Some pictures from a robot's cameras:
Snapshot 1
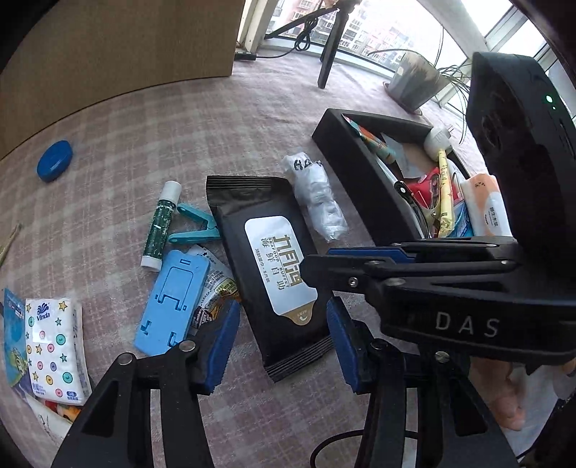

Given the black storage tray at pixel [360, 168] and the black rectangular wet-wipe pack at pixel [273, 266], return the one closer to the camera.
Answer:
black rectangular wet-wipe pack
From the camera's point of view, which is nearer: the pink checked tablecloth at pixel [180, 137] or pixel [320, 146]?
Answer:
pink checked tablecloth at pixel [180, 137]
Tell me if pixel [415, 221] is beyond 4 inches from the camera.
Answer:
Yep
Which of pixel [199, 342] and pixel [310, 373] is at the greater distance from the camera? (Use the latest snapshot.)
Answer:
pixel [310, 373]
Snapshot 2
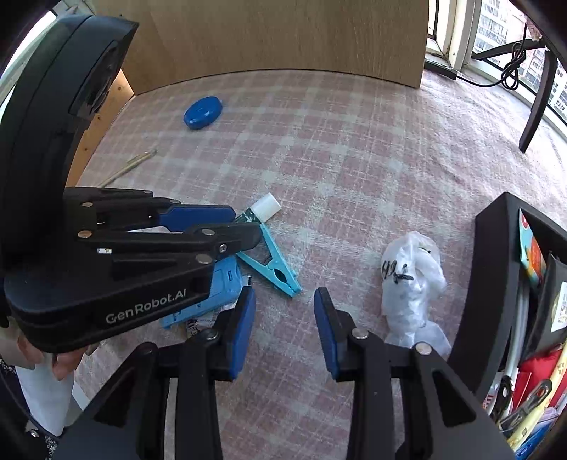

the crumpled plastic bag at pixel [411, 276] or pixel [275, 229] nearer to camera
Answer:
crumpled plastic bag at pixel [411, 276]
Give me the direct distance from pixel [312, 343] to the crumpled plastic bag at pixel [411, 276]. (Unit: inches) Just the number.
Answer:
3.0
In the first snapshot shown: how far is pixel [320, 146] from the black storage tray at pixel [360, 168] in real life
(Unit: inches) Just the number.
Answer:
2.5
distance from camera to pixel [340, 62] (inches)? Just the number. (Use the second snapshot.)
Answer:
7.3
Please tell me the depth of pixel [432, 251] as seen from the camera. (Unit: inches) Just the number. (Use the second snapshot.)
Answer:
4.4
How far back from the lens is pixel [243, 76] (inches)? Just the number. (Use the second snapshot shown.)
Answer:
9.2
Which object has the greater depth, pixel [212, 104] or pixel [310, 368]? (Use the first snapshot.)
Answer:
pixel [212, 104]
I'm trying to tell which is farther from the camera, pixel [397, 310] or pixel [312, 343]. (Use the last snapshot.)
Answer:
pixel [312, 343]
